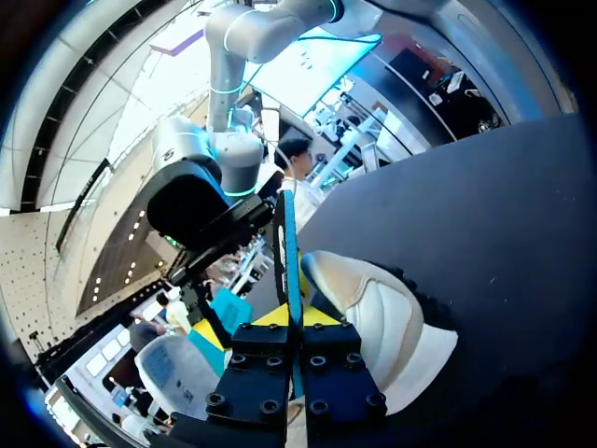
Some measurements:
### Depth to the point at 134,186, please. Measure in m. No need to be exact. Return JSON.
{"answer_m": 4.04}

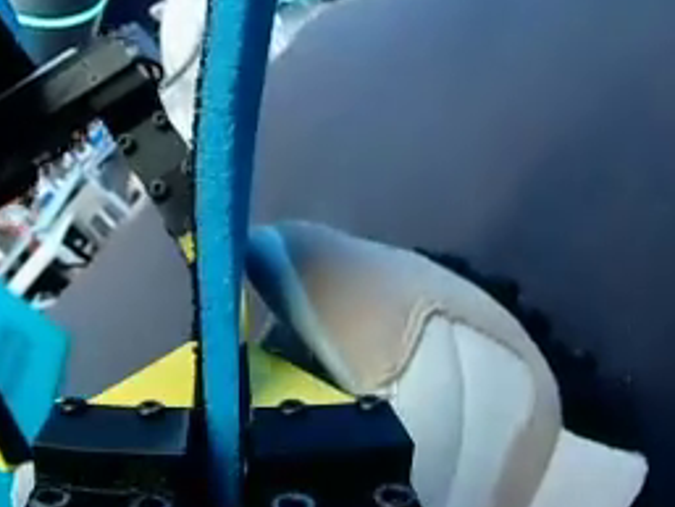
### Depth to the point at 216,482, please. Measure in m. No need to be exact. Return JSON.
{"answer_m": 0.09}

